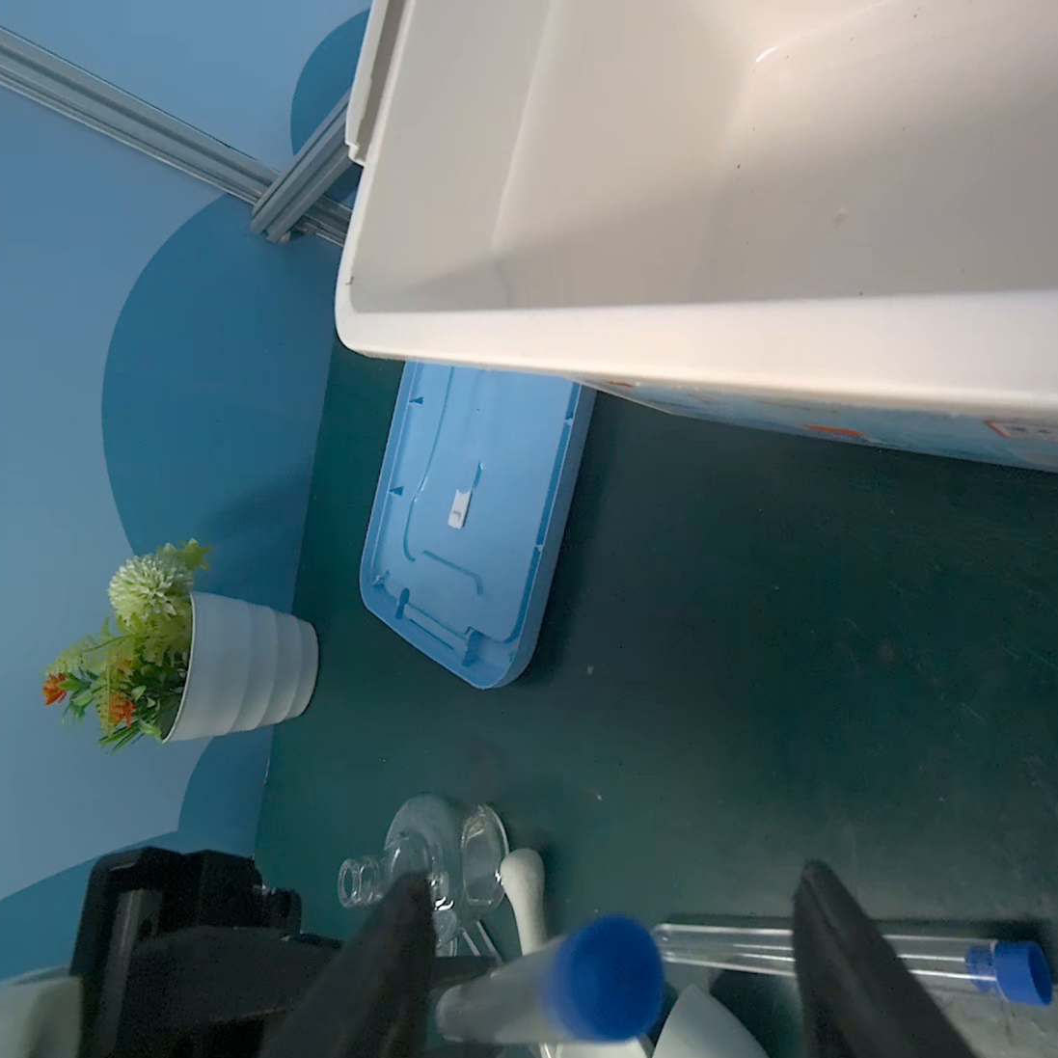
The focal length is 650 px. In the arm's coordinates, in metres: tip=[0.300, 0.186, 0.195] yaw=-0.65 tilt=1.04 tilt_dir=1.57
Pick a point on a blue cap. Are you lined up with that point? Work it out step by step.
Blue cap: at (604, 990)
Where the gripper would land if it went straight down: (990, 803)
Error right in the picture: about -0.002 m
Error up in the picture: about -0.013 m
Picture right, in the arm's axes = (cos(yaw), sin(yaw)) = (cos(-0.65), sin(-0.65)) = (0.796, -0.605)
Picture up, in the arm's axes = (-sin(yaw), cos(yaw)) = (0.605, 0.796)
Move = error right * picture right + error up * picture up = -0.002 * (0.796, -0.605) + (-0.013) * (0.605, 0.796) = (-0.009, -0.009) m
Target = tip + move = (0.300, 0.186) + (-0.009, -0.009) = (0.291, 0.177) m
Distance to move = sqrt((-0.009)^2 + (-0.009)^2) = 0.013 m
Lined up (within 0.02 m)? 0.013 < 0.02, so yes
